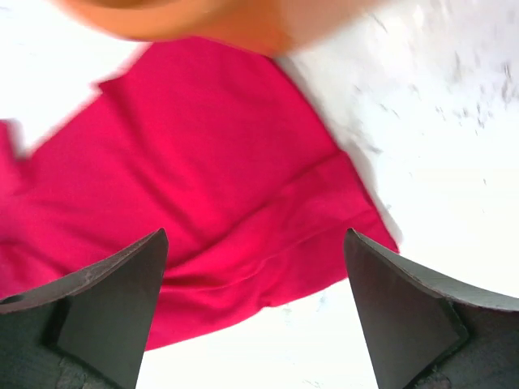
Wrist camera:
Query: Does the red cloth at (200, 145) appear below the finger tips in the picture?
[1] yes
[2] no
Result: 2
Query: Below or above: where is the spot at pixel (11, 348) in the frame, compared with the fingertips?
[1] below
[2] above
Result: 1
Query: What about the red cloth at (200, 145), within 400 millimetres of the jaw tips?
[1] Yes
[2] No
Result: 1
